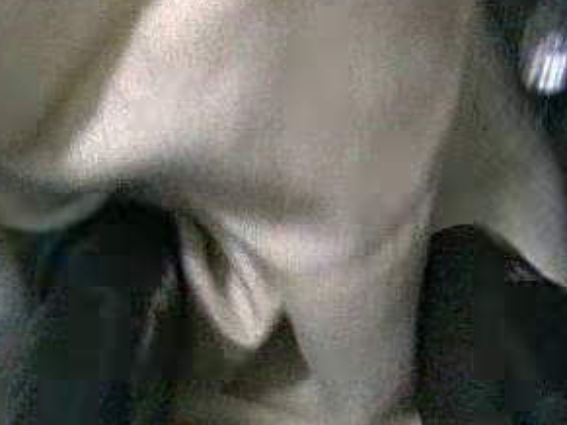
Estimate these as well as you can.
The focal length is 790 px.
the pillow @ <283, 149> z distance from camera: 7.0 cm
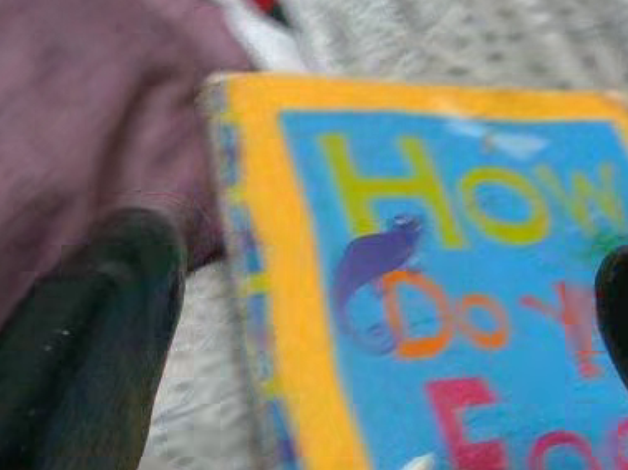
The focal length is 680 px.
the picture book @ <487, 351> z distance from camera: 17.7 cm
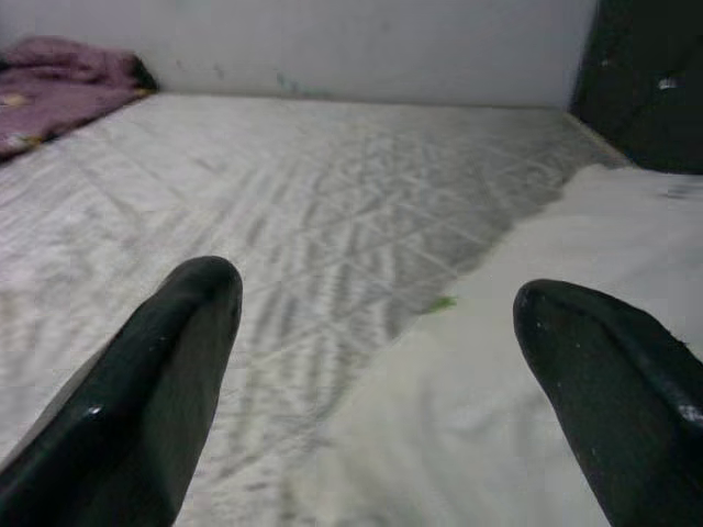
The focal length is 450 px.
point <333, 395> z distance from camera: 42.6 cm
